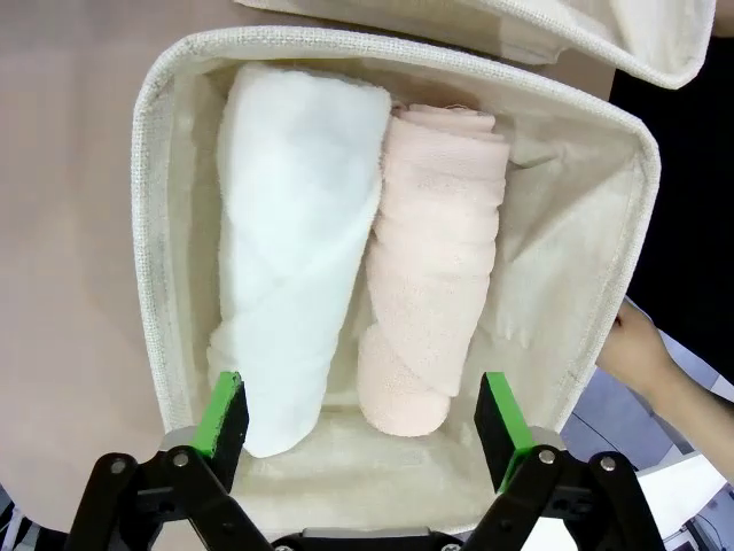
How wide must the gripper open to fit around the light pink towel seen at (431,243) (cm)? 6.8 centimeters
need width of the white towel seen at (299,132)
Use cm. 6.9 centimeters
